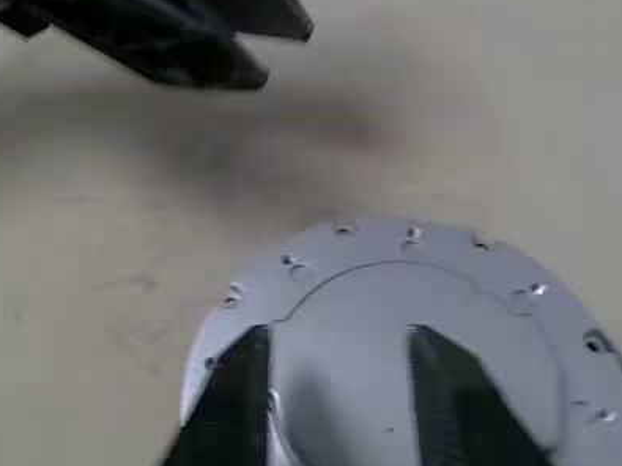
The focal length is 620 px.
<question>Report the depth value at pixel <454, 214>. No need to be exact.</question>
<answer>0.21 m.</answer>
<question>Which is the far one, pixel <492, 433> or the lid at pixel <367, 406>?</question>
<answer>The lid at pixel <367, 406>.</answer>
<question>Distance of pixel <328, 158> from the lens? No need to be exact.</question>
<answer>0.23 m.</answer>
